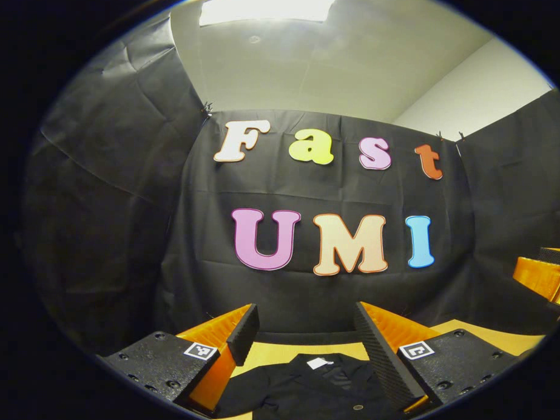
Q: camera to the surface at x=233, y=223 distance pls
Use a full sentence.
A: Measured from the camera, the surface at x=233, y=223 is 0.838 m away.
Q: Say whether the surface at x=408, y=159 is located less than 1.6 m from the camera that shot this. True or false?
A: true
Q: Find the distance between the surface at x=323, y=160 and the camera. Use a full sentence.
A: By my estimate, the surface at x=323, y=160 is 0.876 m from the camera.
